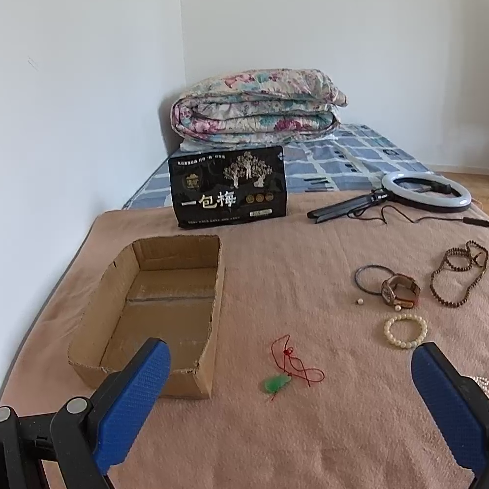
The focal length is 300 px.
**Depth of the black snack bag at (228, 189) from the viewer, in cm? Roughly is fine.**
60 cm

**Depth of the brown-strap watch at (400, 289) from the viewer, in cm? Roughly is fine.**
45 cm

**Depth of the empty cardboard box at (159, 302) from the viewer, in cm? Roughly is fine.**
43 cm

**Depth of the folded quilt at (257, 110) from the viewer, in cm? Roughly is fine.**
116 cm

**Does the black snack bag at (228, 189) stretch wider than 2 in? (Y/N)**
Y

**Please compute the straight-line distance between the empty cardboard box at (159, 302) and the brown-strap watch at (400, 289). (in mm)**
370 mm

